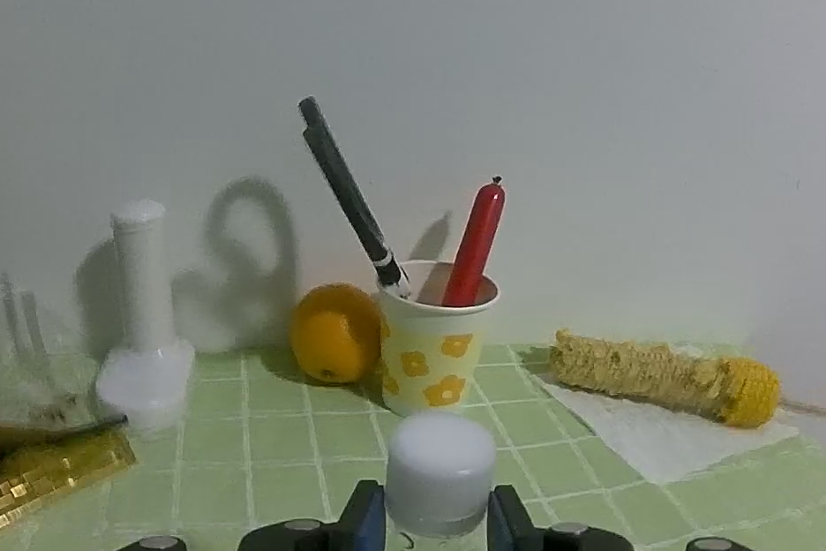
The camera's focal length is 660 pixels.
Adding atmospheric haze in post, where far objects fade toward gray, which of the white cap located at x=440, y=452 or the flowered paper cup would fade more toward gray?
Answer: the flowered paper cup
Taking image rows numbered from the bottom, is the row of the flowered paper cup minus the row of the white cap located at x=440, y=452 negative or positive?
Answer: positive
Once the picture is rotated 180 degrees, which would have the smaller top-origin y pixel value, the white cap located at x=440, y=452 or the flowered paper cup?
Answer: the white cap
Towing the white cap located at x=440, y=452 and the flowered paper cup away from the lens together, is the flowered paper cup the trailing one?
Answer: no
